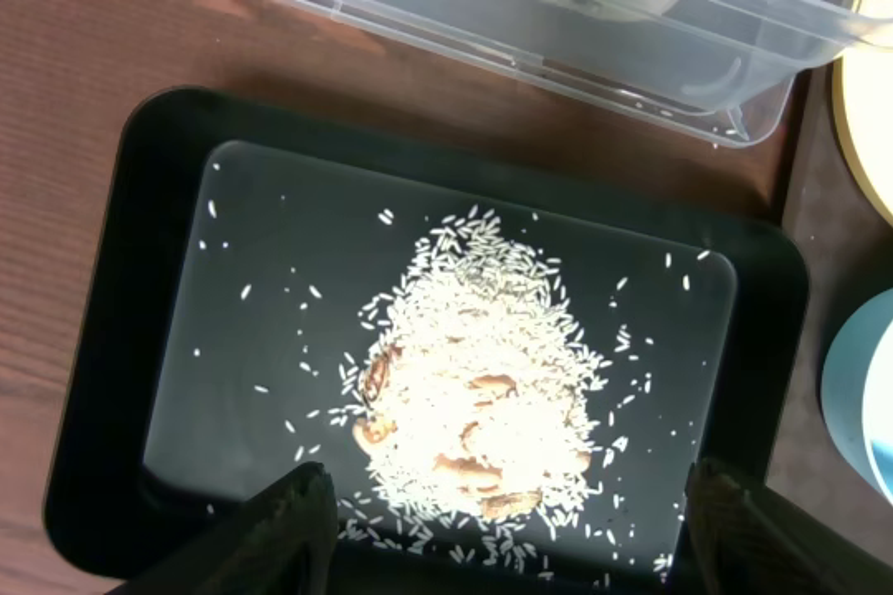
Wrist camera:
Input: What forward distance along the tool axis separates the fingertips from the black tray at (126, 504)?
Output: Approximately 95 millimetres.
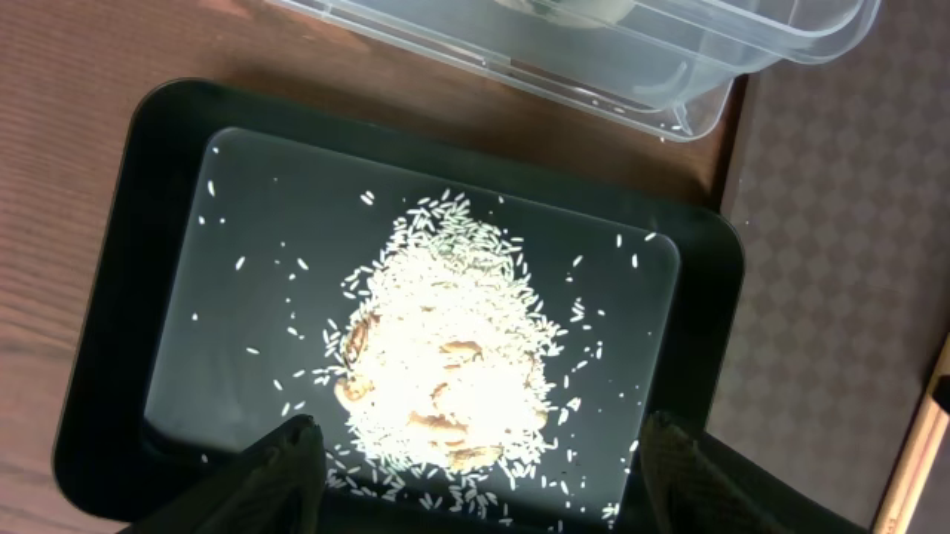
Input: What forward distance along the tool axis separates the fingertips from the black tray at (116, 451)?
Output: Approximately 90 millimetres.
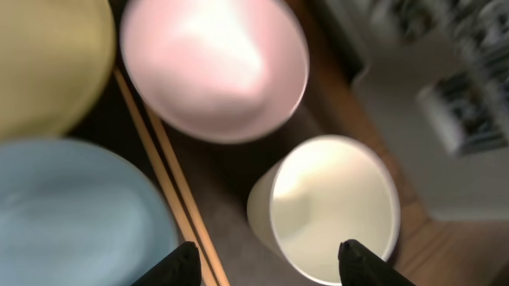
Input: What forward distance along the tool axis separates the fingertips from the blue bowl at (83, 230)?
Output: Approximately 69 millimetres.
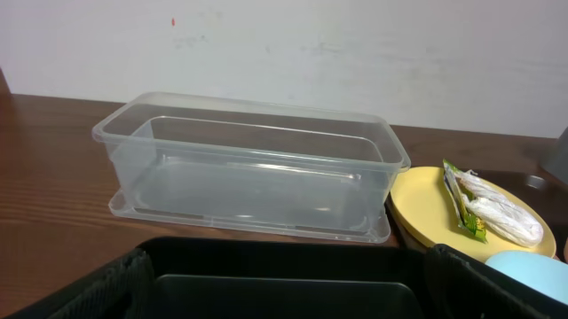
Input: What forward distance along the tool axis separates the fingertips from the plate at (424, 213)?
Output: Approximately 237 millimetres.
